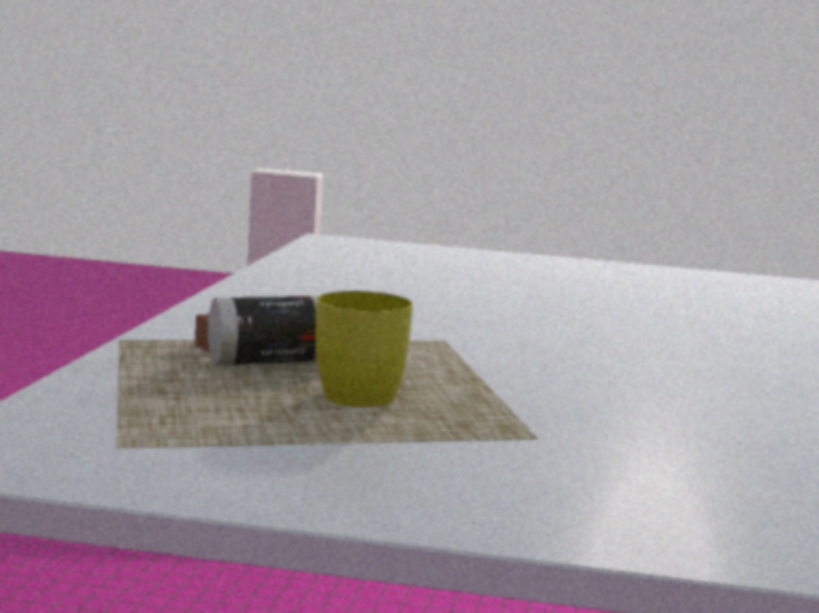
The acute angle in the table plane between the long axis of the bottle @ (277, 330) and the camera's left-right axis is 20°.
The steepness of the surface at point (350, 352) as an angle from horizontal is 85°.
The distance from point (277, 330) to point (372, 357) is 0.15 metres.
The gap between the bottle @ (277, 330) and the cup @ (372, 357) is 0.05 metres.
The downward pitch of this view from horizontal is 13°.
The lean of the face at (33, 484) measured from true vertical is 90°.
